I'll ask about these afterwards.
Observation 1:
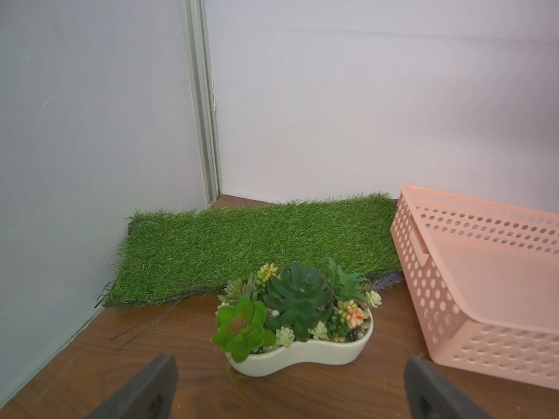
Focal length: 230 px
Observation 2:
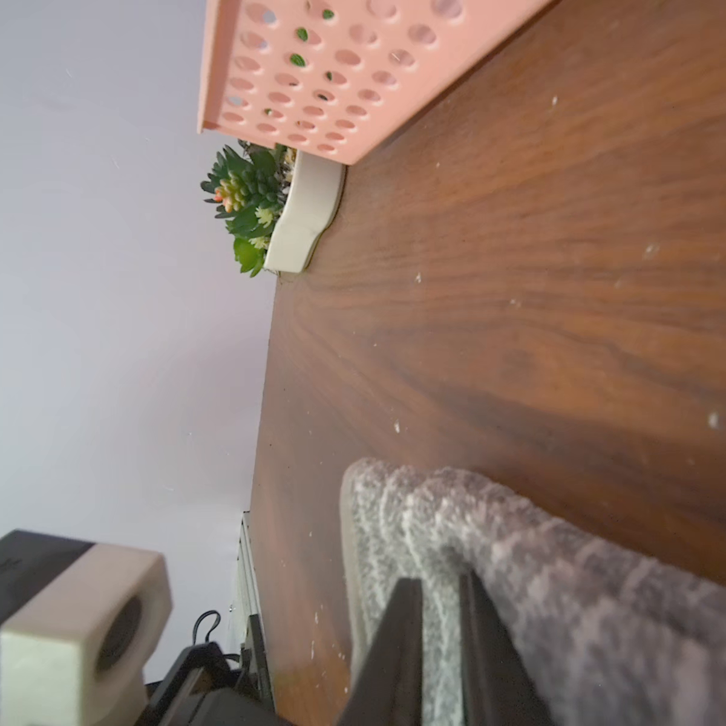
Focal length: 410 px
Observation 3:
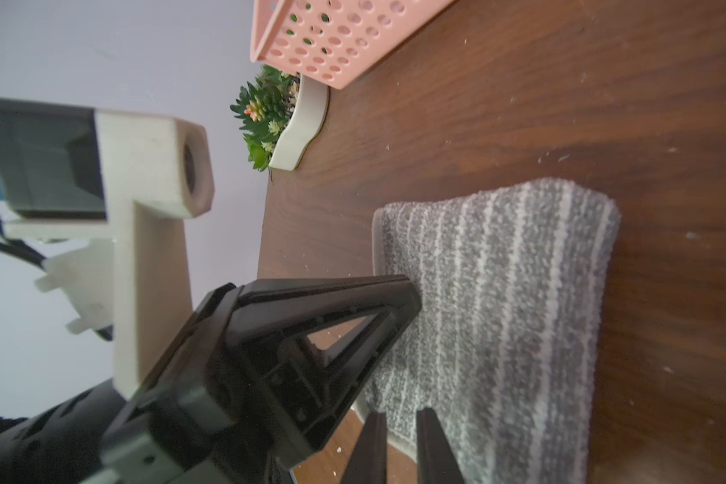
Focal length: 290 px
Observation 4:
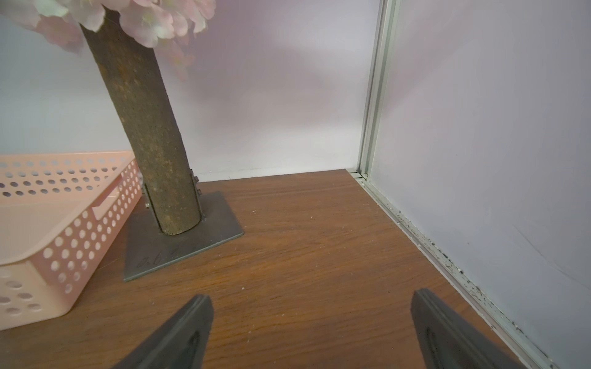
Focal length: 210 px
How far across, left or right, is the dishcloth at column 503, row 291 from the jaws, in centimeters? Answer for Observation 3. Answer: 4.2 cm to the right
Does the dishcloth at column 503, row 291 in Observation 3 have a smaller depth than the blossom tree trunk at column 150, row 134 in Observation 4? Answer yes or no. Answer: yes
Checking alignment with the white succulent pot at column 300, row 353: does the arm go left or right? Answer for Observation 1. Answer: right
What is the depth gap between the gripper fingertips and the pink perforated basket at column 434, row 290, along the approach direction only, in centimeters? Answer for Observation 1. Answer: 13.7 cm
